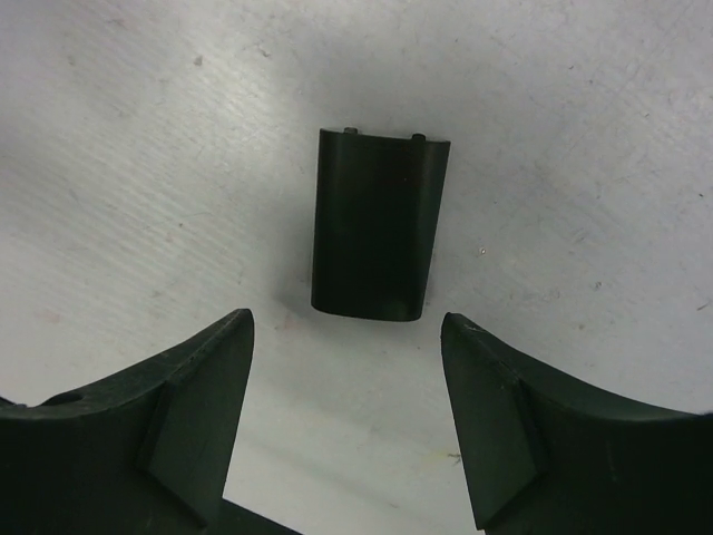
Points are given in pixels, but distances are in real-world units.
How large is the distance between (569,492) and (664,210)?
10.9 cm

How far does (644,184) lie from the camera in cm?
13.2

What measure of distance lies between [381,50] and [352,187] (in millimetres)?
39

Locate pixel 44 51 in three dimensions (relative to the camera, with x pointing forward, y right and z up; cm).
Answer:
(13.1, -9.3, 6.4)

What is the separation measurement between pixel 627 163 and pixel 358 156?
0.265 ft

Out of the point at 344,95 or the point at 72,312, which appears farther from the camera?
the point at 72,312

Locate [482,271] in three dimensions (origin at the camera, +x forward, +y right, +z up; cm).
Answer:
(15.3, 4.5, -0.2)

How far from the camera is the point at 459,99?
0.126m

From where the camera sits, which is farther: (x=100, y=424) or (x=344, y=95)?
(x=344, y=95)

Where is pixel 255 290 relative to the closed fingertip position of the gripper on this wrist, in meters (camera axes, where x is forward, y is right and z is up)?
(0.017, -0.034, 0.010)

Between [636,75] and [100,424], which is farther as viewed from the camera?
[636,75]

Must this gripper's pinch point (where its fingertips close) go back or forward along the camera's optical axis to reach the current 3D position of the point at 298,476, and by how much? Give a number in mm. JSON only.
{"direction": "forward", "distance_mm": 71}

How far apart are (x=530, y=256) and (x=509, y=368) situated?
66 millimetres

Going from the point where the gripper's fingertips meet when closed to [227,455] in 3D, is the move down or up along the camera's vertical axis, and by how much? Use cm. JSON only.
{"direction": "down", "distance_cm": 3.4}

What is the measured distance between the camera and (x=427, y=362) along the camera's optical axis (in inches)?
6.89

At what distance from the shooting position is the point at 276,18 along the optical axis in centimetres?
12.0

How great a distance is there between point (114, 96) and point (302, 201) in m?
0.066

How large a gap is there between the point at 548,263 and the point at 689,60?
67mm

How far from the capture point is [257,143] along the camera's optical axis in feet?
0.453

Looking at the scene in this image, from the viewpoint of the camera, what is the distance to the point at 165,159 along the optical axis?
14.4cm

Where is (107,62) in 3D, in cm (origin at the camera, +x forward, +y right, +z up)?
(13.0, -7.4, 6.1)

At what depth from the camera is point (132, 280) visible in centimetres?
17.0

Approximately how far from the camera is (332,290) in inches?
5.85

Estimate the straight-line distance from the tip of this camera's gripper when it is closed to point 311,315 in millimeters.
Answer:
24

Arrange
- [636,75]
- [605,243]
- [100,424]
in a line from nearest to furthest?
[100,424] → [636,75] → [605,243]

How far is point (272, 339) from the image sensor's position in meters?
0.177

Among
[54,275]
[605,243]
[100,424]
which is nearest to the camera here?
[100,424]
